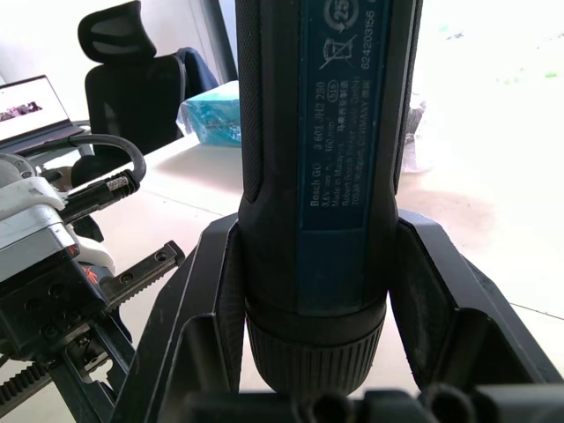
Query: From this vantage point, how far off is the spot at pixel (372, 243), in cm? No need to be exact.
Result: 7
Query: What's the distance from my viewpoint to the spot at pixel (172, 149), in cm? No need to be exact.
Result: 71
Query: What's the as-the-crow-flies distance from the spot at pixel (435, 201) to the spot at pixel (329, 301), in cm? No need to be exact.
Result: 31
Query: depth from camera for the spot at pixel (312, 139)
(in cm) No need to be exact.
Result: 6
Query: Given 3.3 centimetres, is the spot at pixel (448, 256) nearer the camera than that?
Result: No.
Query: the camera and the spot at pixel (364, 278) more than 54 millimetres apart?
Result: Yes.
